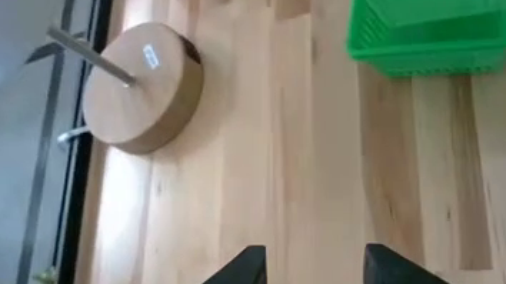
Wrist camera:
the green basket at pixel (456, 46) L-R distance from jaws (centimeters) ... 10.9 right
camera-to-green basket at pixel (456, 46) distance (centimeters) ... 30.9
